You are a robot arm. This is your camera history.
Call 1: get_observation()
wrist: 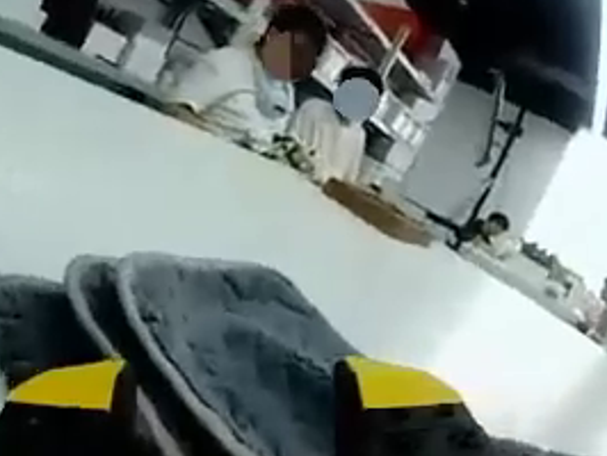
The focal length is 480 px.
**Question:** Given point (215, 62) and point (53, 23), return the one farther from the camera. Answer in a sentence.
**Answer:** Point (53, 23) is more distant.

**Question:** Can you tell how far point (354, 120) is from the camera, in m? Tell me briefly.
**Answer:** About 2.36 m from the camera.

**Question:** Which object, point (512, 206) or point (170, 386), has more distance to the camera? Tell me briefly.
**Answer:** Probably point (512, 206).

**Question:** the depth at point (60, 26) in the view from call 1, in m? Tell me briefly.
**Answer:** Maybe 1.95 m.

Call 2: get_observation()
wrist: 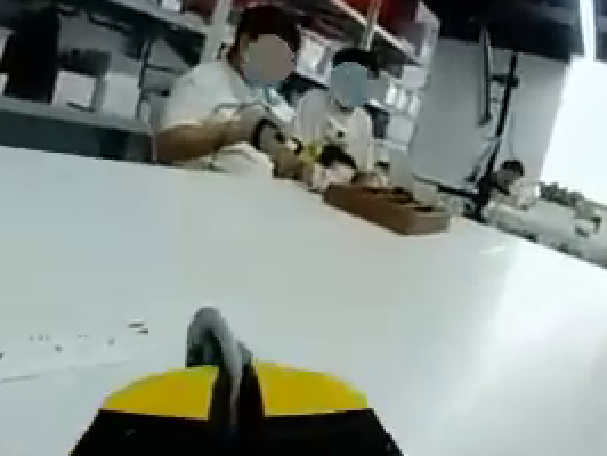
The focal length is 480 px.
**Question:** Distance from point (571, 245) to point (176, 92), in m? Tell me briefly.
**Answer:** Straight line: 2.79 m.

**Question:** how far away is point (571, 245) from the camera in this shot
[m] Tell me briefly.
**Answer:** 2.98 m from the camera.

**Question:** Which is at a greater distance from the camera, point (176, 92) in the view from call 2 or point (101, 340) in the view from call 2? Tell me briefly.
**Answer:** Farther: point (176, 92) in the view from call 2

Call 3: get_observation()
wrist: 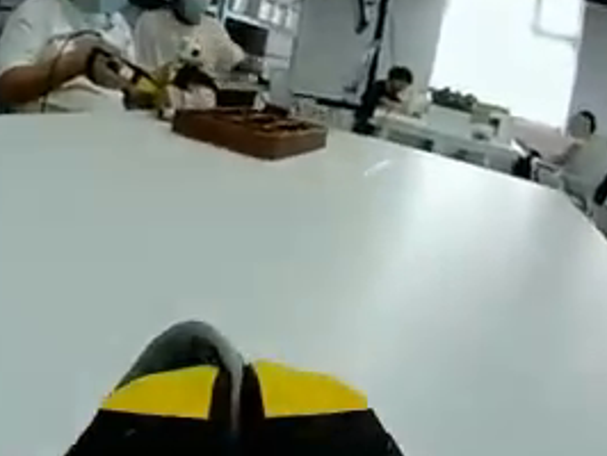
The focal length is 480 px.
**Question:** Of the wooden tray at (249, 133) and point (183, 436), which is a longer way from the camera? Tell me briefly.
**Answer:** the wooden tray at (249, 133)

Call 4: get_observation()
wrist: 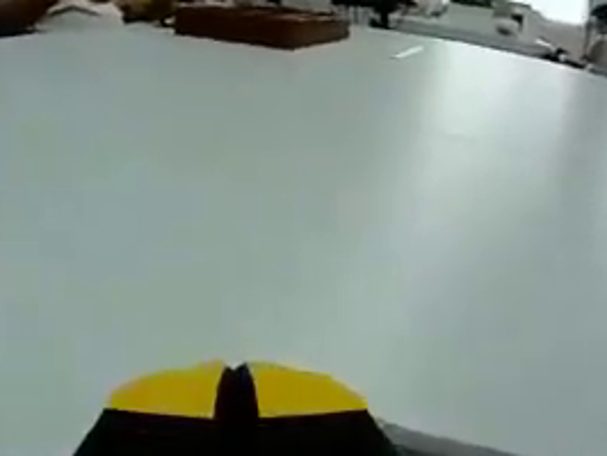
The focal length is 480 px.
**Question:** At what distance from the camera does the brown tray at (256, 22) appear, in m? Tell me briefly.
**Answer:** Around 0.78 m.

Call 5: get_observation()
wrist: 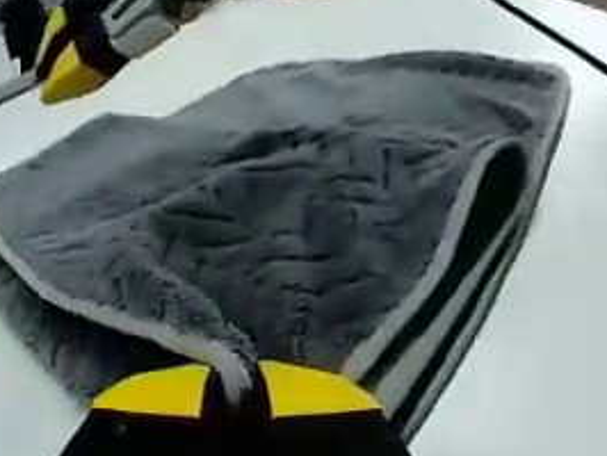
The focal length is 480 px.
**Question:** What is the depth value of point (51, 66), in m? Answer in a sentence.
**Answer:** I'd estimate 0.25 m.

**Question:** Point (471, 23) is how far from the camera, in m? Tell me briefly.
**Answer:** About 0.49 m from the camera.

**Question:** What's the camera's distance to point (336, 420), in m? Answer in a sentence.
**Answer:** It's about 0.09 m away.

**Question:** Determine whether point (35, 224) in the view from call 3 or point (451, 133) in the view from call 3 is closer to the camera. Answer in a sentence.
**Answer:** The closer one is point (35, 224) in the view from call 3.

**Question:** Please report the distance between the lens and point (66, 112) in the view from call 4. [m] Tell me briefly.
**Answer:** Around 0.35 m.

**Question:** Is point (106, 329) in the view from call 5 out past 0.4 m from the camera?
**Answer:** No.

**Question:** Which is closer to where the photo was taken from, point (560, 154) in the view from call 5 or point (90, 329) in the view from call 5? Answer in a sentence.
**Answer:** The nearer one is point (90, 329) in the view from call 5.

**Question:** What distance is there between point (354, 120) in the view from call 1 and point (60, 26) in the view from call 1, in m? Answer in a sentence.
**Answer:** It comes to 1.53 m.

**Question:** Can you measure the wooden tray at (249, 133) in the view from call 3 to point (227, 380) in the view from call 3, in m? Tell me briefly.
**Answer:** Roughly 0.88 m in a straight line.

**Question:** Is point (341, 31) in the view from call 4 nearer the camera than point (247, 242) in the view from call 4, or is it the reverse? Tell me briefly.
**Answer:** Closer: point (247, 242) in the view from call 4

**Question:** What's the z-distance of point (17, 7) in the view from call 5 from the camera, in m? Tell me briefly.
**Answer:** Somewhere near 2.02 m.

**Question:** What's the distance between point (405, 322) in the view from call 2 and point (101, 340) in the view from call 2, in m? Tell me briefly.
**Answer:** Approximately 0.35 m.

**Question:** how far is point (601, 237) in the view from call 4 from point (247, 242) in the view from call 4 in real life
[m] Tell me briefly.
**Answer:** Best guess: 0.21 m.

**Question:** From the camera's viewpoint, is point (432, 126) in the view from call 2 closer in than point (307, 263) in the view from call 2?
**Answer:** No.

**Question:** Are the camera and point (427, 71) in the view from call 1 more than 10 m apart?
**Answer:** No.

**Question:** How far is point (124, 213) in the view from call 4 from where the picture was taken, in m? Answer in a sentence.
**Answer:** Its depth is about 0.22 m.

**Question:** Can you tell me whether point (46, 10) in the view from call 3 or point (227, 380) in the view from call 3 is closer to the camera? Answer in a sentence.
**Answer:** That's point (227, 380) in the view from call 3.

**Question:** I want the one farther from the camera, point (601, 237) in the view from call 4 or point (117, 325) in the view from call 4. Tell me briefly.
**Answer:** Probably point (601, 237) in the view from call 4.

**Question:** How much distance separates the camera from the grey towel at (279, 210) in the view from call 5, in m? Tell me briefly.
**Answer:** Estimated at 0.20 m.

